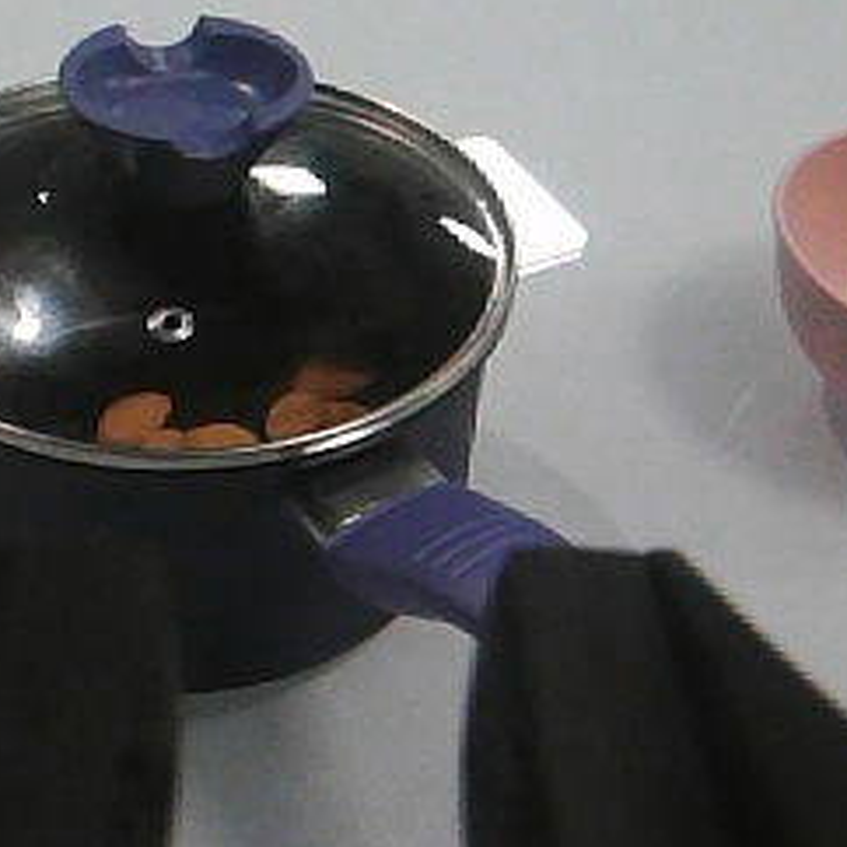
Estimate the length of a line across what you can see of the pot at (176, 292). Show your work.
Actual size: about 16.3 cm
Opposite edges: (120, 30), (274, 677)
Size in pixels = sqrt((274 - 120)^2 + (677 - 30)^2) = 665 px
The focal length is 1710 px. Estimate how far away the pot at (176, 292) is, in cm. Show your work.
Distance from the camera = focal length * actual size / size in pixels = 1710 * 16.3 / 665 = 41.9 cm
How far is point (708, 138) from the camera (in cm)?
65.8
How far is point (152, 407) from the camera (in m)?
0.413
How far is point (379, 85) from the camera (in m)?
0.680
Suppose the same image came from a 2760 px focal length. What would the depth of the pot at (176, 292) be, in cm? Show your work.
Distance from the camera = focal length * actual size / size in pixels = 2760 * 16.3 / 665 = 67.7 cm
